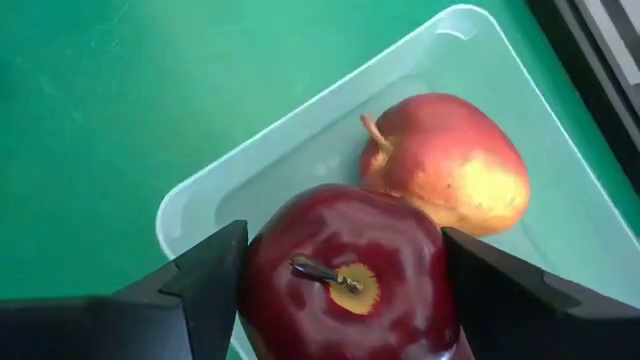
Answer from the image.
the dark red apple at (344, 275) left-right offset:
0.4 centimeters left
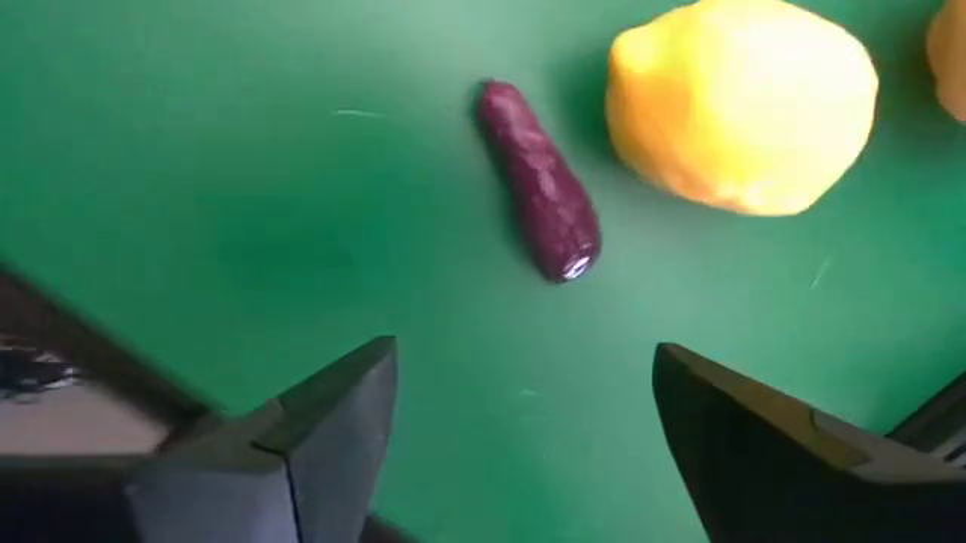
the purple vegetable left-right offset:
0.4 centimeters right
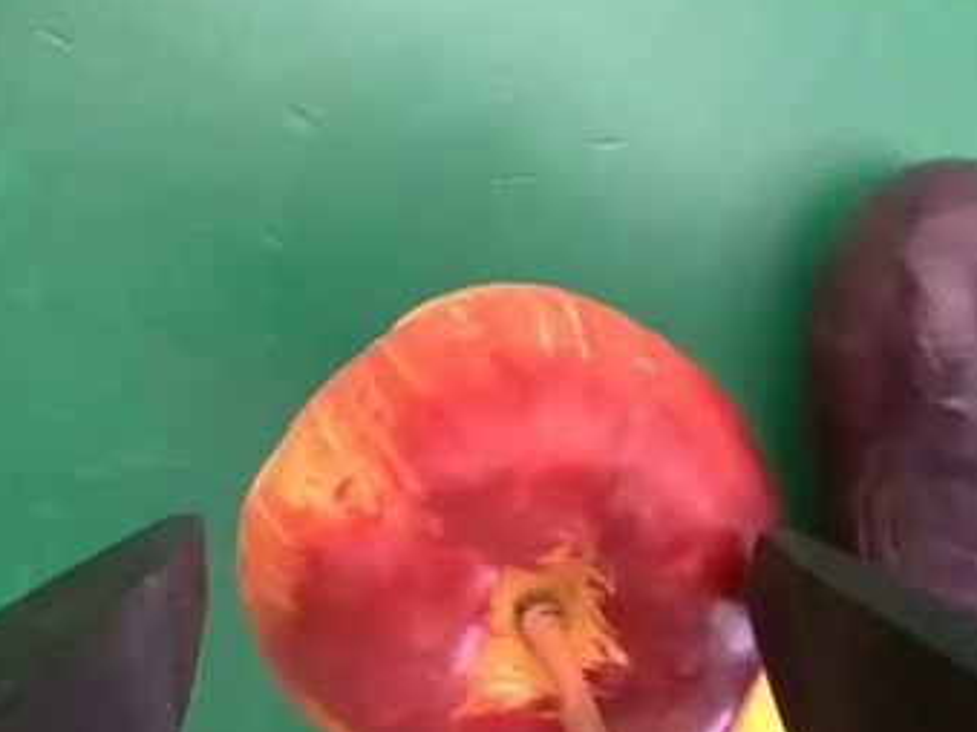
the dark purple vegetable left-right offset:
7.5 centimeters right
